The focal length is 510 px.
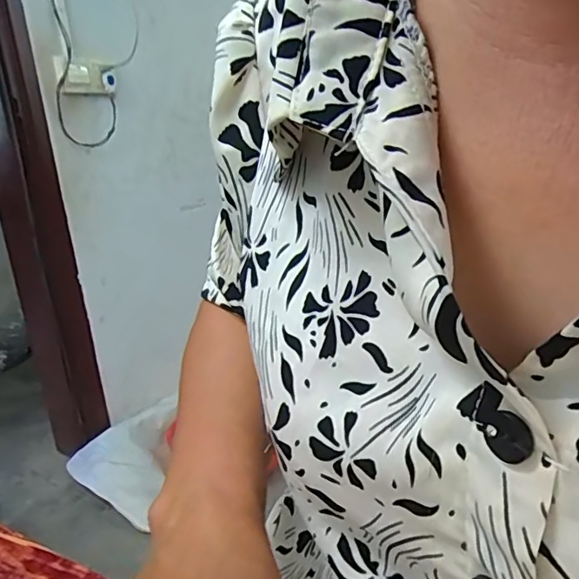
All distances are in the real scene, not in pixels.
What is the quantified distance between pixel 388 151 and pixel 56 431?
1.824 meters

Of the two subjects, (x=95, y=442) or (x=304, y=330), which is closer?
(x=304, y=330)

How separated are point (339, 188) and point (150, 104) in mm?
1608

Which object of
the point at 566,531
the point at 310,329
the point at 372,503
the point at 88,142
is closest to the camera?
the point at 566,531

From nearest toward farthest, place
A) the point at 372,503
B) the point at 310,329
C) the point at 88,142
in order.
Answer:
the point at 372,503 → the point at 310,329 → the point at 88,142

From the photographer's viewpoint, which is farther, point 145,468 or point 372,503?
point 145,468

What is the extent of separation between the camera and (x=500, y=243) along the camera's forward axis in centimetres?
13.3

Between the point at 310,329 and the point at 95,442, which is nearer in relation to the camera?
the point at 310,329

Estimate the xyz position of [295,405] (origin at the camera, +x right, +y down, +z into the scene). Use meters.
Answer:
(0.002, 0.043, 0.190)

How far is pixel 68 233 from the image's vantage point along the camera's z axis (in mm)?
1459

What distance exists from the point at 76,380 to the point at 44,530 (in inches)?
19.09

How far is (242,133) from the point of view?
246mm

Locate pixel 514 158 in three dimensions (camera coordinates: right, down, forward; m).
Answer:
(0.056, -0.033, 0.128)

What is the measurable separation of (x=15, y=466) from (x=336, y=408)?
175.0 centimetres

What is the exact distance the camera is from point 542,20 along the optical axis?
12.2 cm

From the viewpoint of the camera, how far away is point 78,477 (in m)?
1.453

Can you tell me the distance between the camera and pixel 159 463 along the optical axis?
5.016ft

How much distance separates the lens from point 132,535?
1300 millimetres

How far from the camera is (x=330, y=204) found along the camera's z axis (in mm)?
187

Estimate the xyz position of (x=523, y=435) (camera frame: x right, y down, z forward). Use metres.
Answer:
(0.054, 0.034, 0.118)

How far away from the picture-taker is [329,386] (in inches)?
7.02

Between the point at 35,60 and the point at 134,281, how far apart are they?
0.685 meters

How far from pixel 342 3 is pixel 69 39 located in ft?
4.734
